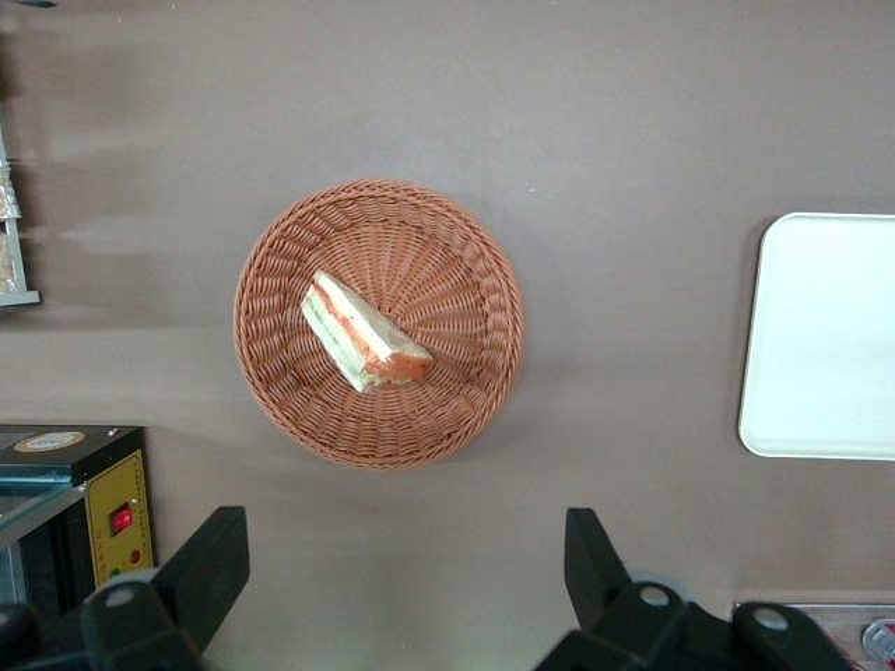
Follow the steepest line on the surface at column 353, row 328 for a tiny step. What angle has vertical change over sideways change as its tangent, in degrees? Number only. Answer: 42
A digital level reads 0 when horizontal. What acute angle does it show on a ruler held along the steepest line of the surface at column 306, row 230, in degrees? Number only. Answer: 60
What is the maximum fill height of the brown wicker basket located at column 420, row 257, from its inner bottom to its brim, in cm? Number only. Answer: 4.1
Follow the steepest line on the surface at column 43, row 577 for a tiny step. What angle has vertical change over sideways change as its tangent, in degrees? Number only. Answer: 4
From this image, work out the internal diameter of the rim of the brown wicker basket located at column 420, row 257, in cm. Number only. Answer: 27.3
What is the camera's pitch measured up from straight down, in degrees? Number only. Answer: 9
